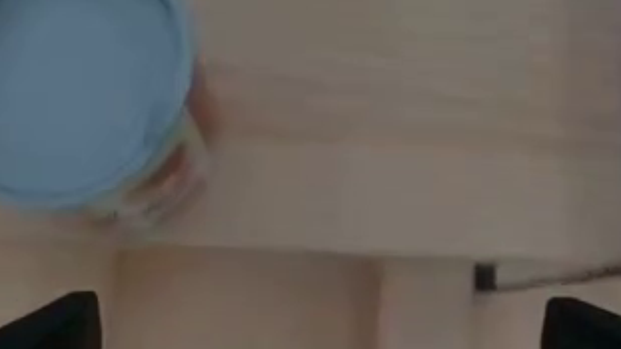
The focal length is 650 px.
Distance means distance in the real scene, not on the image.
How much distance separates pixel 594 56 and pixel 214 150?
12.0 cm

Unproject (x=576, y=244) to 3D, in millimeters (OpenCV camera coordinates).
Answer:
(78, 21, 192)

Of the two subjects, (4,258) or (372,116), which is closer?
(372,116)

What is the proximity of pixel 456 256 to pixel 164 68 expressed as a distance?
0.329ft

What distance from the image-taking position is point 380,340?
0.33 metres

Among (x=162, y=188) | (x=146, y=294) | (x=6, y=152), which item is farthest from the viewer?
(x=146, y=294)

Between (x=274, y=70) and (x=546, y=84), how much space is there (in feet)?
0.27

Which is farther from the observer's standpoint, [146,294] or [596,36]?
[146,294]

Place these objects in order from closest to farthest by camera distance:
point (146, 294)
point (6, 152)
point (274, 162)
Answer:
1. point (6, 152)
2. point (274, 162)
3. point (146, 294)

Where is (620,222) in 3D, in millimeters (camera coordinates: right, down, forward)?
(91, 14, 194)

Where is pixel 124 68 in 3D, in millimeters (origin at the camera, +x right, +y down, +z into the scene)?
(-42, -24, 145)

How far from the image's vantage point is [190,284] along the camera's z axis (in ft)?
1.08

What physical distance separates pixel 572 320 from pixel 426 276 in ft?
0.77

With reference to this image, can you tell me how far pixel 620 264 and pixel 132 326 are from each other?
0.23 meters

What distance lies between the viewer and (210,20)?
205 millimetres

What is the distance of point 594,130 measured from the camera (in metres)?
0.20

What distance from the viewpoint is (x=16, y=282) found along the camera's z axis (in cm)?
32.5

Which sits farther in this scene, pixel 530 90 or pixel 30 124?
pixel 530 90

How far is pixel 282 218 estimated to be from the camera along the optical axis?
0.19m

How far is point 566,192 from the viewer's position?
0.20 m

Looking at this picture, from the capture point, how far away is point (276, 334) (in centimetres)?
32.4

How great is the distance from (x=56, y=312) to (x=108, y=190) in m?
0.05

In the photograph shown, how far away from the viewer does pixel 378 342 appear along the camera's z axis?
1.067 ft
